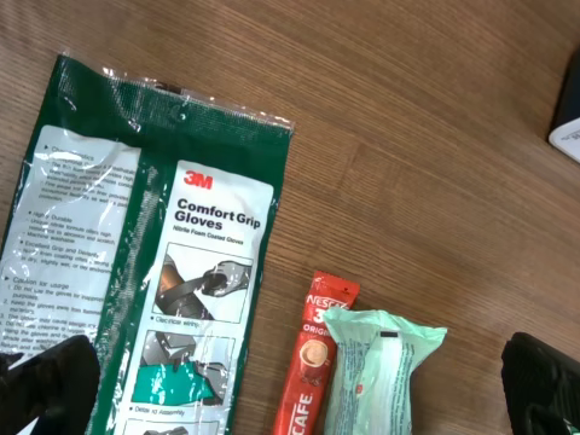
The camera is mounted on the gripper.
- Is the arm lined up on the red coffee stick at pixel (332,290), give or take 0.04 m?
= nope
- Is the green packet at pixel (148,195) leftward or rightward of the gripper?
= left
- Given the gripper's current pointing direction, how far ahead of the fingertips is the red coffee stick at pixel (332,290)? Report lengths in m. Digits only.
= 0.135
